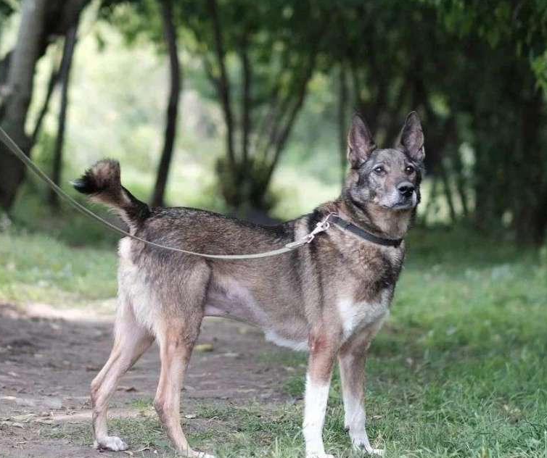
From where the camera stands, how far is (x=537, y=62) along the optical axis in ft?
30.6

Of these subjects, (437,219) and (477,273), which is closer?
(477,273)

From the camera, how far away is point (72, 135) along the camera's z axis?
40.7 m

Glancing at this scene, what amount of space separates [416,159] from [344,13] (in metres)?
17.8

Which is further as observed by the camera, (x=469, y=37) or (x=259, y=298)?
(x=469, y=37)

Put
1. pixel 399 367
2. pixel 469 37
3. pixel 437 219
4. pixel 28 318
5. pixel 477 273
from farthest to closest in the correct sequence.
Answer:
pixel 437 219 → pixel 469 37 → pixel 477 273 → pixel 28 318 → pixel 399 367

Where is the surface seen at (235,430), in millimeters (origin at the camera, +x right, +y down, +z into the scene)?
(-230, 1218, 6250)

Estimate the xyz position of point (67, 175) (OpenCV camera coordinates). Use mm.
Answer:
(-6878, -1783, 34639)

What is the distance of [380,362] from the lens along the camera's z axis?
8.55 metres

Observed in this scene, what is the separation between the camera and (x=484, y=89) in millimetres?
22589

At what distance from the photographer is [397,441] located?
5.86m

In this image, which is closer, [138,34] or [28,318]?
[28,318]

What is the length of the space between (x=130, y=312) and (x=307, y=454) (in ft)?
4.38

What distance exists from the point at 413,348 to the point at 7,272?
502 centimetres

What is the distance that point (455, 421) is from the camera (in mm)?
6433

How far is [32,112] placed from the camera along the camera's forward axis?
39.7m

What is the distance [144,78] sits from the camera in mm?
44933

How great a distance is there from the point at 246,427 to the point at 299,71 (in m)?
23.1

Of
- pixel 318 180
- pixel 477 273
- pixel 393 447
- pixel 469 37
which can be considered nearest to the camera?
pixel 393 447

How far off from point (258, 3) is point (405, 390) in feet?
51.1

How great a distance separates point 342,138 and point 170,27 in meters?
8.12

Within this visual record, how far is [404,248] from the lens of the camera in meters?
6.18

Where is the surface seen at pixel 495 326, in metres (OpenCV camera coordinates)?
(2.24, 0.99, 10.41)
